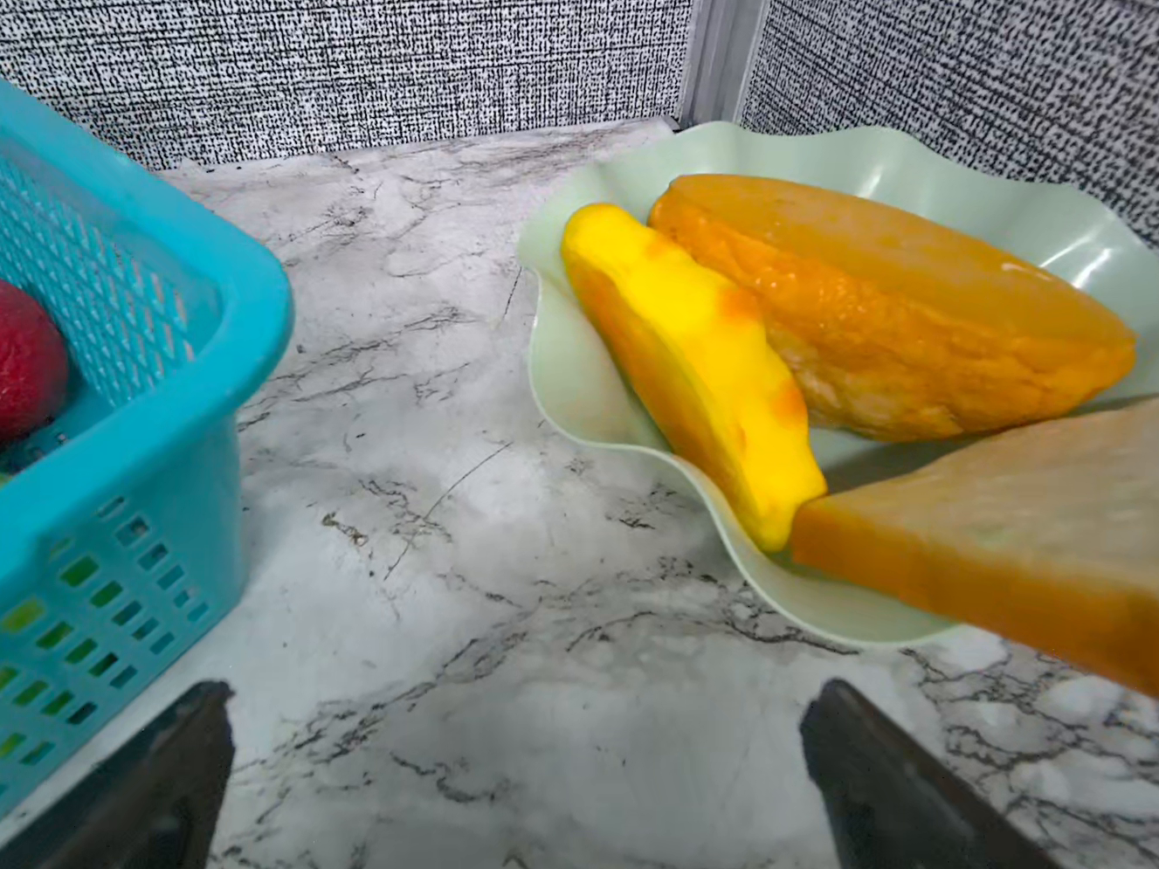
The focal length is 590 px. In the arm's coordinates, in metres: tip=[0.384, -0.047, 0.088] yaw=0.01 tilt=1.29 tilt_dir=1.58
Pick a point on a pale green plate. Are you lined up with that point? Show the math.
Pale green plate: pixel (571, 389)
Where the gripper would land if lowered straight down: (529, 852)
Gap right in the image ~ 0.014 m
Gap up in the image ~ 0.100 m
Image right, in the arm's axes = (cos(yaw), sin(yaw)) = (cos(0.01), sin(0.01)) = (1.000, 0.010)
Image up, in the arm's axes = (-sin(yaw), cos(yaw)) = (-0.010, 1.000)
Move = gap right * image right + gap up * image up = 0.014 * (1.000, 0.010) + 0.100 * (-0.010, 1.000) = (0.013, 0.100) m
Target = tip + move = (0.384, -0.047) + (0.013, 0.100) = (0.397, 0.053) m
Distance to move = sqrt(0.013**2 + 0.100**2) = 0.101 m
Lined up (within 0.02 m)? 0.101 >= 0.02, so no
